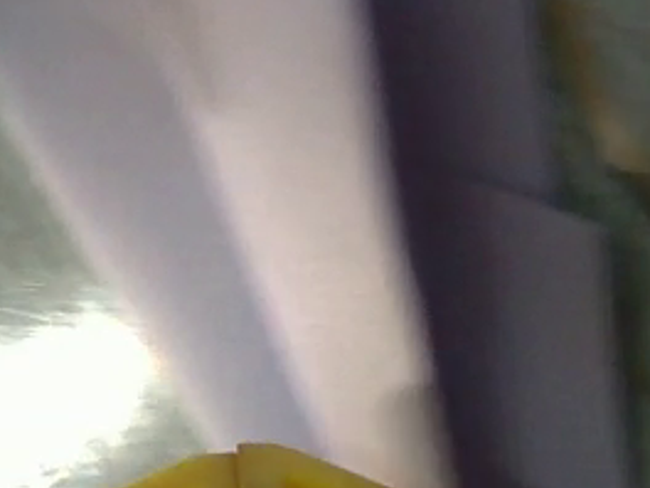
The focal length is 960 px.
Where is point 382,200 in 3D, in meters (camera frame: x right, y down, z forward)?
(0.005, -0.004, 0.093)

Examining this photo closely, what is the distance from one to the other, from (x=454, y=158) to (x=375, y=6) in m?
0.01

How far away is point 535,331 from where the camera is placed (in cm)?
8.6

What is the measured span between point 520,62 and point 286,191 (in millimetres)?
34

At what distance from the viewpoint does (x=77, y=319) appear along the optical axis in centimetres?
15.4

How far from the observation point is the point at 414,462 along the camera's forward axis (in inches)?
4.15

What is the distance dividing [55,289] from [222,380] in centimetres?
4.3

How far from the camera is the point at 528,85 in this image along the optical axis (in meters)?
0.08

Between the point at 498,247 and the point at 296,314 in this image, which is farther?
the point at 296,314

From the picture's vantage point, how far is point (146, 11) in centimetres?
10.9

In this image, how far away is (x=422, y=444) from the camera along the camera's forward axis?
103mm

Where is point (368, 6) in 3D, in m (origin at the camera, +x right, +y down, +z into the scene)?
(0.004, -0.021, 0.085)

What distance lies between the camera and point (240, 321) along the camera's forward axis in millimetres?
119

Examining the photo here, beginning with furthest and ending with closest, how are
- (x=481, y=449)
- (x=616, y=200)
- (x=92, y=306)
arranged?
(x=92, y=306), (x=481, y=449), (x=616, y=200)

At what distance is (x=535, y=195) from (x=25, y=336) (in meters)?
0.12

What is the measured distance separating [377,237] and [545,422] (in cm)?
2.3

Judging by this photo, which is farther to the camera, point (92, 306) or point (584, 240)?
point (92, 306)

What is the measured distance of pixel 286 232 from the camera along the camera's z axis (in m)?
0.11

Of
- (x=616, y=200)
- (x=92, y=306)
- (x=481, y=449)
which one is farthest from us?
(x=92, y=306)

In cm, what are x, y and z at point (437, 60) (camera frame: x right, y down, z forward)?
(0.9, -1.6, 8.2)

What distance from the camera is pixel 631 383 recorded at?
8.1 centimetres

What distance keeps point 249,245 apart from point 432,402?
0.090ft

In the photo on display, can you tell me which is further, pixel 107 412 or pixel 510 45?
pixel 107 412
